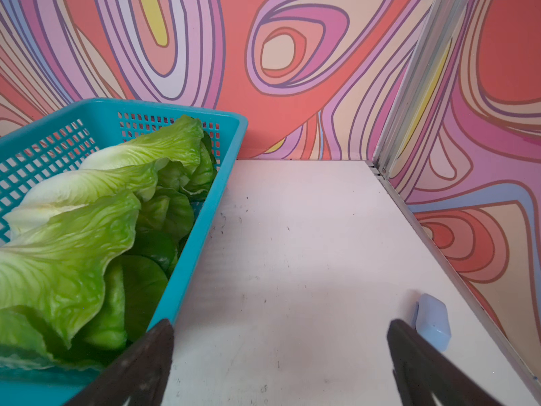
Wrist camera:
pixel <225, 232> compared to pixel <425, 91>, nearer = pixel <225, 232>
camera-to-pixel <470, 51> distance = 320 mm
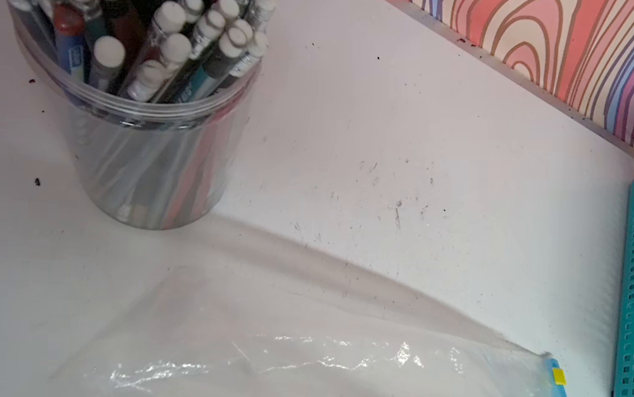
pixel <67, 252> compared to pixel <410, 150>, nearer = pixel <67, 252>
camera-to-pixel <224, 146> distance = 237 mm
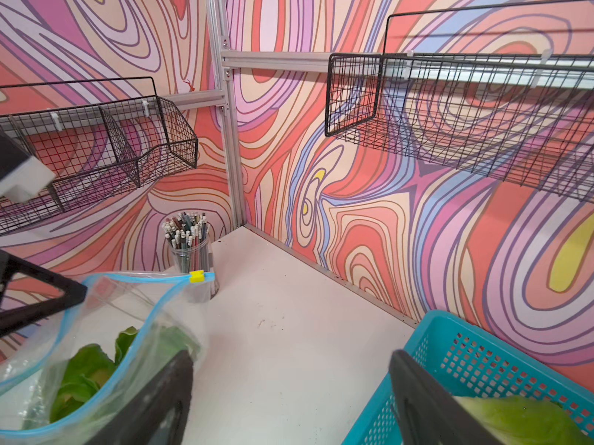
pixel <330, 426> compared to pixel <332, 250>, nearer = pixel <330, 426>
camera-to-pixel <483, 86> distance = 347 mm
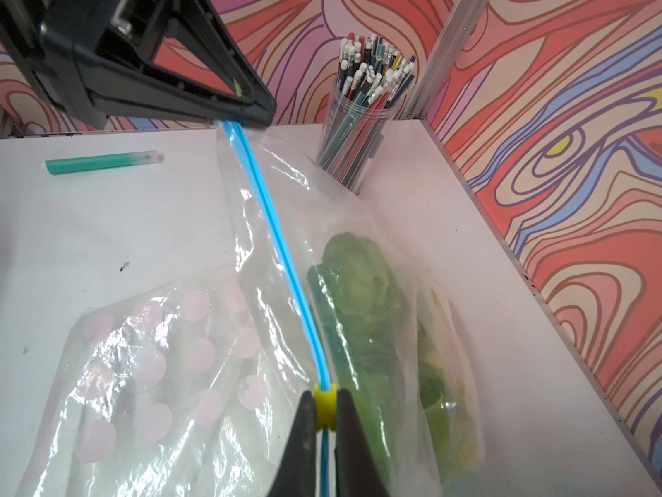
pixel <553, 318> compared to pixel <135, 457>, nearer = pixel <135, 457>
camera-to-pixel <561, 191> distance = 424 mm
